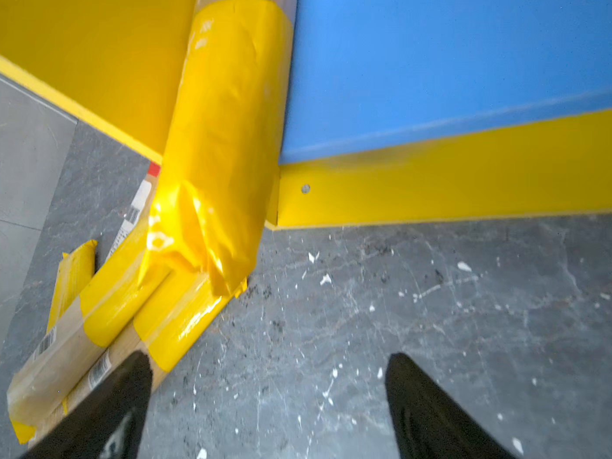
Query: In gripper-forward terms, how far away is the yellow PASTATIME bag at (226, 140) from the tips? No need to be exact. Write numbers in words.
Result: Seven centimetres
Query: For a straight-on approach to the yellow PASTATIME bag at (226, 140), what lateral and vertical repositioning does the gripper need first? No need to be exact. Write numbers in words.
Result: Left: two centimetres, then up: five centimetres
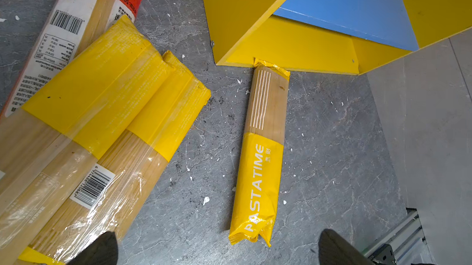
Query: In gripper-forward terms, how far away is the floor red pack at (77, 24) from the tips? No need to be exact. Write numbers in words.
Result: Twenty-one centimetres
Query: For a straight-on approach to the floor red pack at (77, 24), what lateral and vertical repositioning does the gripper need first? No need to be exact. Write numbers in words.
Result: Left: sixteen centimetres, then up: eight centimetres
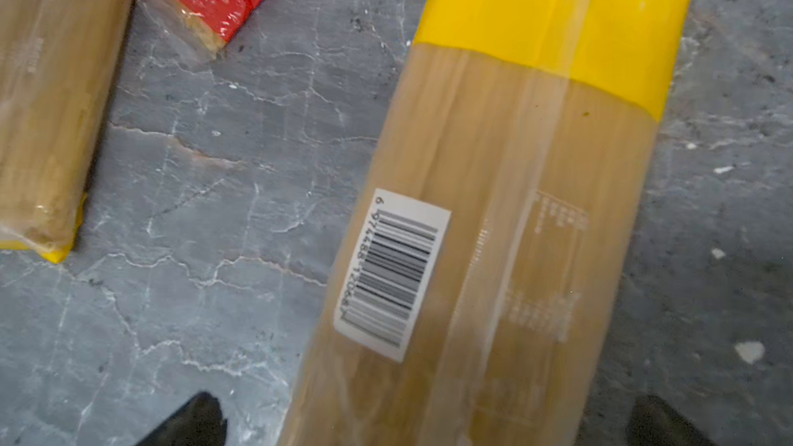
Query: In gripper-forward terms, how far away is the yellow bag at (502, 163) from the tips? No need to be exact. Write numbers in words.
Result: Four centimetres
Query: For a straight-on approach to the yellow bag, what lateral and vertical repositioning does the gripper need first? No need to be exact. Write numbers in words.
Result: Right: two centimetres, then up: four centimetres
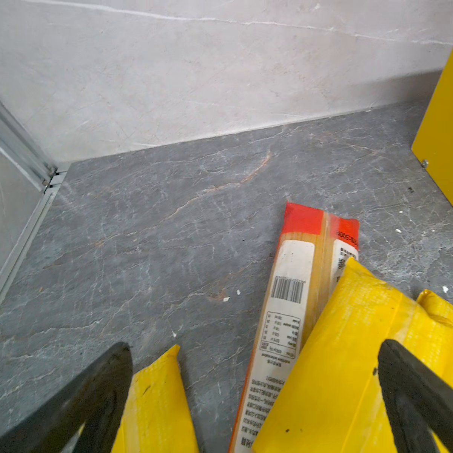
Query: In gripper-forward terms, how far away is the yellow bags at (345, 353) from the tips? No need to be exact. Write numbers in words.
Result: Six centimetres
